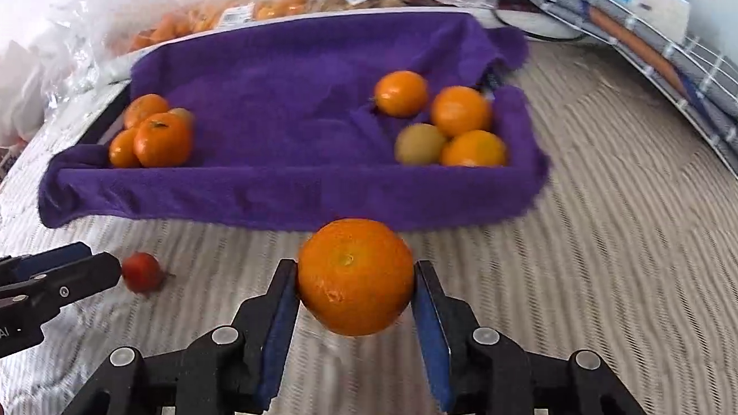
Operator: What's the depth of the purple towel in this frame?
Robot: roughly 223 millimeters
Operator: Ignore everything else; how wide is the orange @ (356, 269)?
Robot: roughly 37 millimeters
Operator: Depth-wise, the orange @ (356, 269) or the yellow-green fruit @ (419, 144): which comes first?
Robot: the orange
